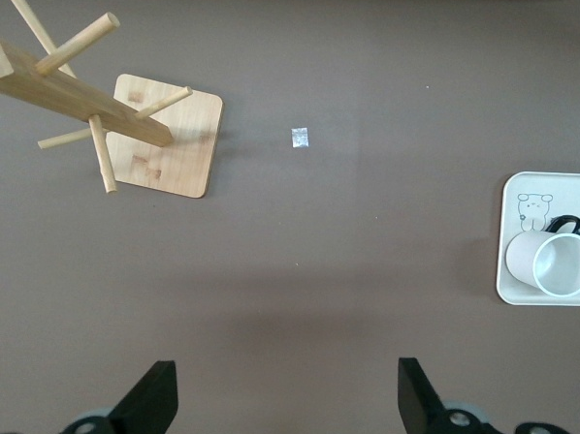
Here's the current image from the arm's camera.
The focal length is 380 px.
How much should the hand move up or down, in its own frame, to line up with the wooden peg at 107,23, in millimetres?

It's 188mm up.

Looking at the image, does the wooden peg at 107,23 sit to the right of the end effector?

Nope.

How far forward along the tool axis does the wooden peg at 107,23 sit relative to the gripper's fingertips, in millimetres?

Something like 98mm.

